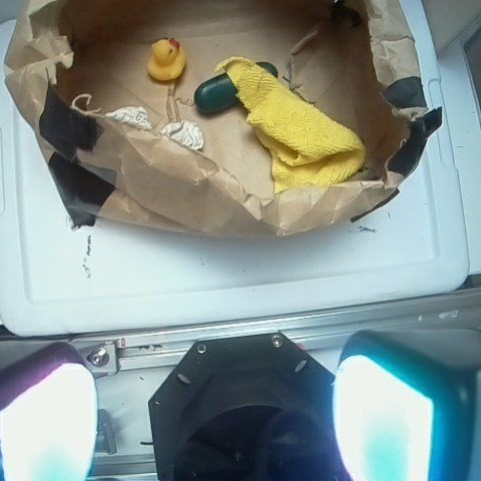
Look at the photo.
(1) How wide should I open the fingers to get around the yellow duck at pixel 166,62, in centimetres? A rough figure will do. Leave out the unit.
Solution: 3
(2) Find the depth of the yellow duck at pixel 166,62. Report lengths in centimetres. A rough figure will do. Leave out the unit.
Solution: 27
